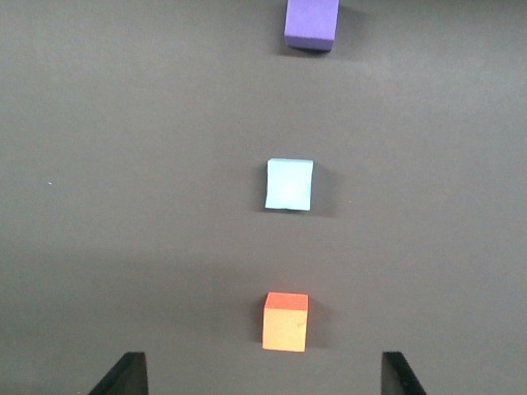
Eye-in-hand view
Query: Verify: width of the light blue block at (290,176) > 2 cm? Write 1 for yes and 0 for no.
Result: 1
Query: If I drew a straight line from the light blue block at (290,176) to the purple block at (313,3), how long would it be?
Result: Roughly 21.1 cm
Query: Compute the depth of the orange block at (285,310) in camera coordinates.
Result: Roughly 55.7 cm
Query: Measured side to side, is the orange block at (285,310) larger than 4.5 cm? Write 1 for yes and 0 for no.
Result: 1
